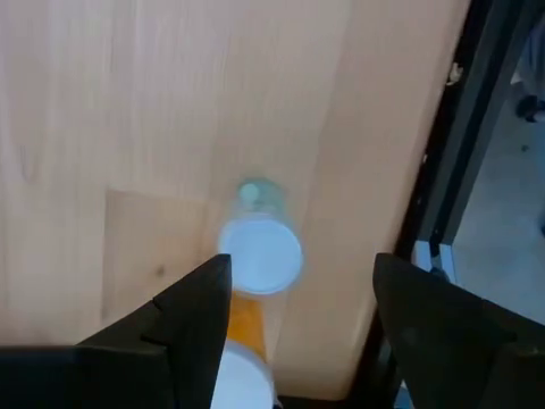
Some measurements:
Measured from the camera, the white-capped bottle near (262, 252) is 119 mm away.
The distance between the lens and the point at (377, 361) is 213 mm.
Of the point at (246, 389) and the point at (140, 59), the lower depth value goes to the point at (246, 389).
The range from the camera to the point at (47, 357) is 34 mm.
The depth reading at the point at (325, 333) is 204 mm.
